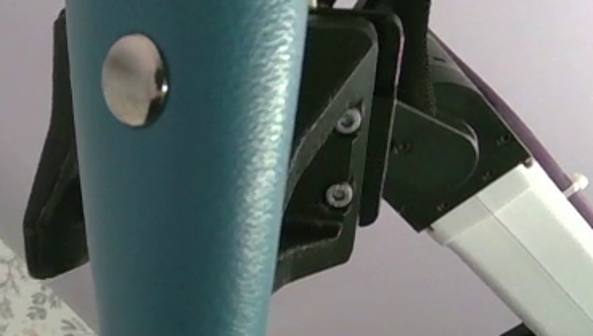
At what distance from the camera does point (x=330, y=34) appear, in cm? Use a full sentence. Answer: Measured from the camera, point (x=330, y=34) is 17.8 cm away.
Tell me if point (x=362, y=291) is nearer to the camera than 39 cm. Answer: No
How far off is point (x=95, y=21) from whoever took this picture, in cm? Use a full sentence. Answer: The range from the camera to point (x=95, y=21) is 5.1 cm.
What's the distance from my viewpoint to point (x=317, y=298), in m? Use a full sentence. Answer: From where the picture was taken, point (x=317, y=298) is about 0.810 m away.
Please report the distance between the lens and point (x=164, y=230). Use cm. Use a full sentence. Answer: From where the picture was taken, point (x=164, y=230) is about 5.3 cm away.
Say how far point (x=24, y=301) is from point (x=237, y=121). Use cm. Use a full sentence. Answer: The segment joining point (x=24, y=301) and point (x=237, y=121) has a length of 70.4 cm.
